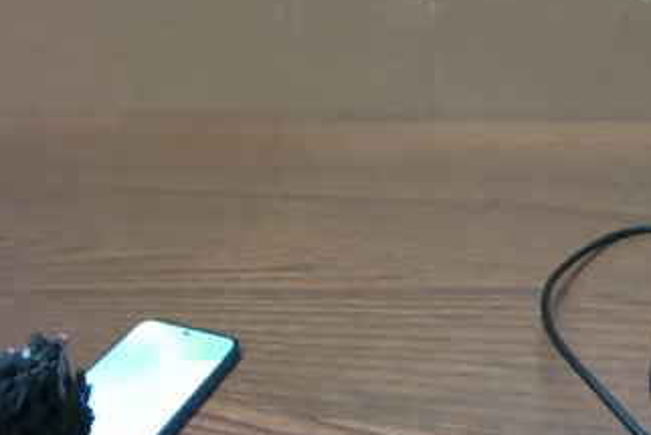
Q: In 3D, how far are the fingertips from the phone?
A: 30.9 centimeters
